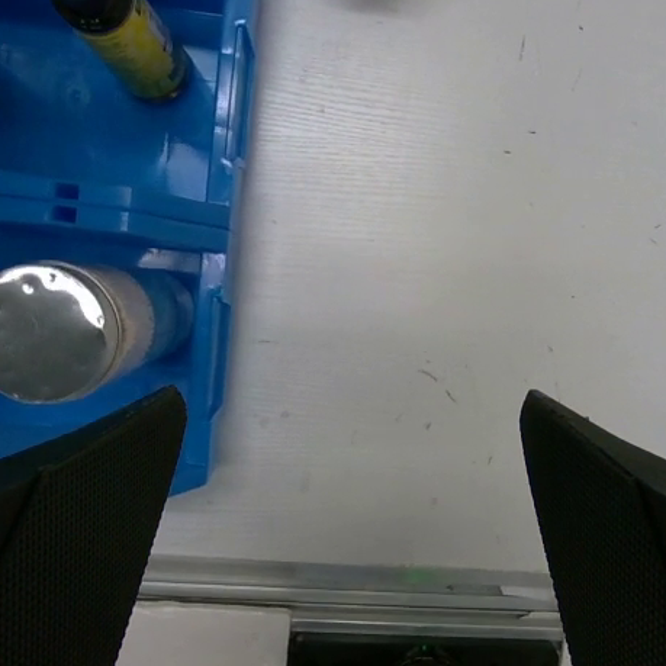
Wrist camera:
(1) What is the lateral distance, with direction, from the gripper tips to the cylinder at pixel (52, 328)?
Solution: Measured sideways from the fingers, the position of the cylinder at pixel (52, 328) is 4.8 inches left.
(2) In gripper-forward terms, how far away is the cylinder at pixel (52, 328) from the tips?
Solution: The forward offset of the cylinder at pixel (52, 328) from the gripper's fingertips along the approach axis is 2.5 inches.
(3) Which way is the dark bottle at pixel (111, 13), left or right of the gripper jaws?
Solution: The dark bottle at pixel (111, 13) is positioned to the gripper's left.
(4) How far past the fingertips, in the pointing direction, is the dark bottle at pixel (111, 13)?
Solution: The approach-axis offset between the TCP and the dark bottle at pixel (111, 13) is 7.7 inches.
(5) What side-to-side motion aligns the claw with the blue bin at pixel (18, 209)?
Solution: The lateral offset of the blue bin from the gripper fingertips is 6.3 inches left.
(6) Is the blue bin beyond where the jaws end up after a 4 inches advance along their pointing direction?
Solution: Yep
